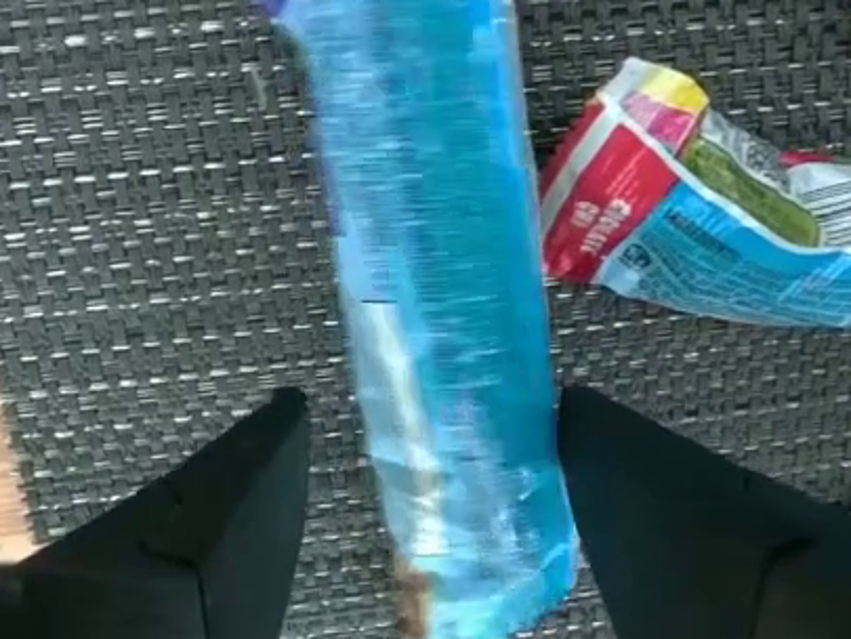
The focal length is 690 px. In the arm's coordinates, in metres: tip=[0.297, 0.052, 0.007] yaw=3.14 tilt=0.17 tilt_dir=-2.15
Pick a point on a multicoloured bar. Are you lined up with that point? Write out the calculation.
Multicoloured bar: at (768, 228)
Going straight down, the gripper lands at: (452, 426)
Offset right in the image: about 0.039 m
Offset up in the image: about 0.033 m
Image right, in the arm's axes = (cos(yaw), sin(yaw)) = (cos(3.14), sin(3.14)) = (-1.000, 0.002)
Image up, in the arm's axes = (-sin(yaw), cos(yaw)) = (-0.002, -1.000)
Move = offset right * image right + offset up * image up = 0.039 * (-1.000, 0.002) + 0.033 * (-0.002, -1.000) = (-0.039, -0.033) m
Goal = tip + move = (0.297, 0.052) + (-0.039, -0.033) = (0.258, 0.019) m
Distance to move = sqrt((-0.039)^2 + (-0.033)^2) = 0.051 m
Lined up (within 0.02 m)? 0.051 >= 0.02, so no
